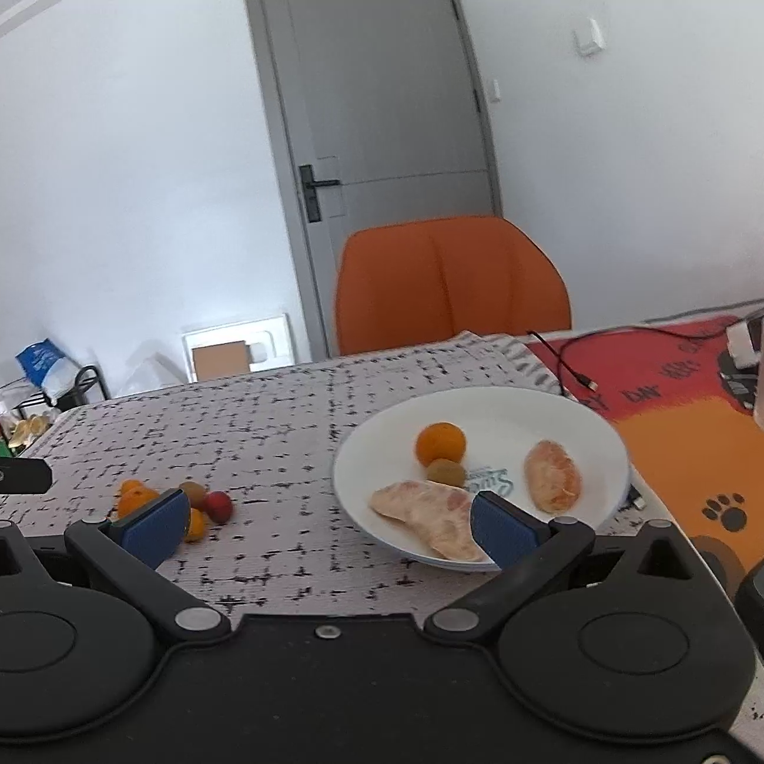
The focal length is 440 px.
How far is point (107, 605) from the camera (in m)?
0.054
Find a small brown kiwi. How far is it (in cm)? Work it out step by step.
Position in the image: (445, 472)
Edges: (425, 467), (466, 476)
Apparent size = sqrt((466 - 425)^2 + (476 - 467)^2) = 42 px
Physical size: about 3.0 cm
Depth = focal length * physical size / apparent size = 440 * 3.0 / 42 = 31.4 cm
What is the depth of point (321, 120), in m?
1.507
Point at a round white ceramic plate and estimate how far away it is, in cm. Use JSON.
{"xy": [575, 424], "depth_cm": 30.1}
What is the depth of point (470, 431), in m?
0.355
